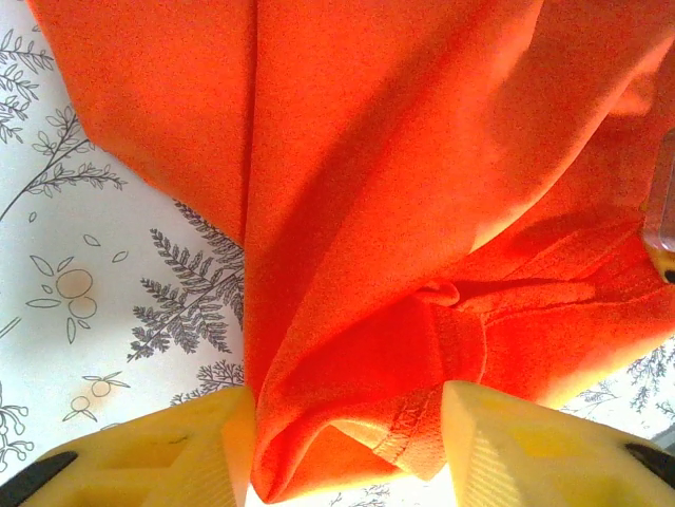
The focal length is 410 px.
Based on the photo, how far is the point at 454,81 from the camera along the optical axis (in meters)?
0.177

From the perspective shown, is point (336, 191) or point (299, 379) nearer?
point (299, 379)

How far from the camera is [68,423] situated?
0.160 meters

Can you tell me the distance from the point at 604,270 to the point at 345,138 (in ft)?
0.498

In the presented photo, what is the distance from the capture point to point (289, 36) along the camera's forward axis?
17.2 cm

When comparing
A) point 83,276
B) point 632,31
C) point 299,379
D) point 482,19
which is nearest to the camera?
point 299,379

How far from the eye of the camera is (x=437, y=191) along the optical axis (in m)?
0.164

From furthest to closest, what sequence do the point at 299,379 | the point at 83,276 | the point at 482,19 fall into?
the point at 482,19 > the point at 83,276 > the point at 299,379

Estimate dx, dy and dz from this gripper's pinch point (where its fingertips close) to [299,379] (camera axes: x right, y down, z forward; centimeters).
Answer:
(-1.6, 0.9, 4.9)

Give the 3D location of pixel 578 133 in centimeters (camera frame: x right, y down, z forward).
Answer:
(11.3, -5.7, 19.4)

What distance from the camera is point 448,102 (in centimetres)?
17.4

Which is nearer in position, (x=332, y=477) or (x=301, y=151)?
(x=332, y=477)

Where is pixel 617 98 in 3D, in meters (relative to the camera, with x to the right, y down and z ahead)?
(0.140, -0.079, 0.206)

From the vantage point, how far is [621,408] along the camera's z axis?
253mm

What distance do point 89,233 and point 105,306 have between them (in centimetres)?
3.0

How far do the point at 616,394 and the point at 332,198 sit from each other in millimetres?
221

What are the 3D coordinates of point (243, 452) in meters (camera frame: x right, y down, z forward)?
(-0.020, 0.041, 0.085)

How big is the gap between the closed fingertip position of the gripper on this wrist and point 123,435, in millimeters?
46

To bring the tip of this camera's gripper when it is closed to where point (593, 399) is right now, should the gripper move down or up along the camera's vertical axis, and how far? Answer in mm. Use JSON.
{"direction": "down", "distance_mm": 53}

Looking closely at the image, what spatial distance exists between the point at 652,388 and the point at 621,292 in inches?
4.07

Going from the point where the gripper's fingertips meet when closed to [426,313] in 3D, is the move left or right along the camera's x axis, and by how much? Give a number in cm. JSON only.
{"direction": "right", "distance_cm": 3.4}

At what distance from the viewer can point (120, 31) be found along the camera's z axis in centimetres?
16.4

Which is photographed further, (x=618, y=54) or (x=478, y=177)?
(x=618, y=54)

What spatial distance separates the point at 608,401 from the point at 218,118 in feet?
0.893

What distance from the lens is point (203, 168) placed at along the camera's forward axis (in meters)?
0.172

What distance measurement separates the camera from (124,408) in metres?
0.166

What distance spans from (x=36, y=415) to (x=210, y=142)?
12.7 centimetres
